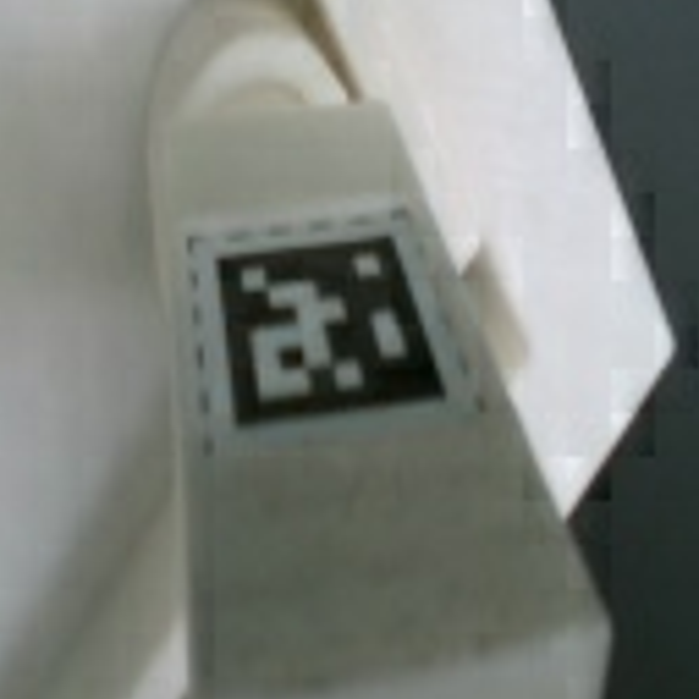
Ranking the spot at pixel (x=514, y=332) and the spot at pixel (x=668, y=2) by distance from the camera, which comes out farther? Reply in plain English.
The spot at pixel (x=668, y=2) is deeper.
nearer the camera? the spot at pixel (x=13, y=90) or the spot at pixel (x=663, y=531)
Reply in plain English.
Closer: the spot at pixel (x=13, y=90)
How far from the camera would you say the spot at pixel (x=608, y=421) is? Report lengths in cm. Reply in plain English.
Its depth is about 15.4 centimeters.
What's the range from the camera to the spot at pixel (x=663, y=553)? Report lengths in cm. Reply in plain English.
20.2 centimeters from the camera.
